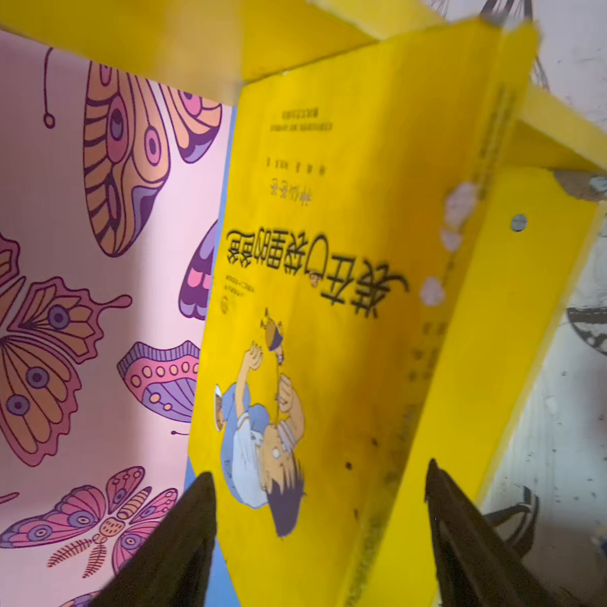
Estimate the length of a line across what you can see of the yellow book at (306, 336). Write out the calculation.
Physical span ≈ 20.0 cm
Edge pixels: (230, 577), (402, 34)
Span in the image = √((402 - 230)² + (577 - 34)²) = 570 px
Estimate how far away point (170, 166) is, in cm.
33.0
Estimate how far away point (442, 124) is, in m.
0.074
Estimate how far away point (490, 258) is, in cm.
21.7
